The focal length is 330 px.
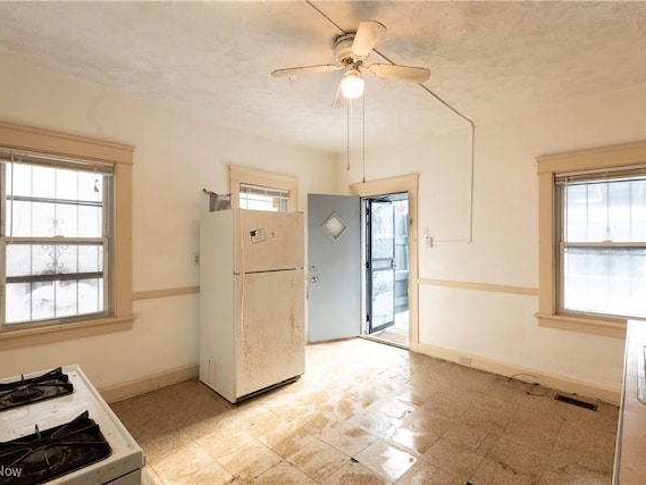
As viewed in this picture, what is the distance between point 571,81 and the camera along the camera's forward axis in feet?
8.26

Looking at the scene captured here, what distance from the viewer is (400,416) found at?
255 cm

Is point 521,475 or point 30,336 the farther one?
point 30,336

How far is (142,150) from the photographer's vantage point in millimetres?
2923

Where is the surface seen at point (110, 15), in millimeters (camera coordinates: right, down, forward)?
(-1171, -1253, 1806)

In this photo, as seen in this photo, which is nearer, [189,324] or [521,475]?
[521,475]

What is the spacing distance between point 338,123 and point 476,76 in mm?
1414

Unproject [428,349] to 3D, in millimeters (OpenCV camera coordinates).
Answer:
(1230, 1242, 3817)

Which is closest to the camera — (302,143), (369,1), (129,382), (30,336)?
(369,1)

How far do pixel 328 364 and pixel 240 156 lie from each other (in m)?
2.50

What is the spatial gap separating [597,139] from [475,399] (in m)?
2.45

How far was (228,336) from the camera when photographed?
2.79 m

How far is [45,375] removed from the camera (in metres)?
1.45

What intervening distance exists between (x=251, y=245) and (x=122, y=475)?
200 cm

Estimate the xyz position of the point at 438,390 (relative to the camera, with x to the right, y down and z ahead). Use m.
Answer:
(1.05, 1.34, 2.97)

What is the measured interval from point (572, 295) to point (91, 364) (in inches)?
166

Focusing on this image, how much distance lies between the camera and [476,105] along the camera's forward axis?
2992 millimetres

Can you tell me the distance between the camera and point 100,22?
6.11ft

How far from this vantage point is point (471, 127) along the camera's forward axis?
11.4 feet

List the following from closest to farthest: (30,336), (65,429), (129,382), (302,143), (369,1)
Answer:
(65,429) → (369,1) → (30,336) → (129,382) → (302,143)

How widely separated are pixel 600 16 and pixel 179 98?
9.69ft

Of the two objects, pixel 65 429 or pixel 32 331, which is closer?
pixel 65 429

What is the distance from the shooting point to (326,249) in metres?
4.29
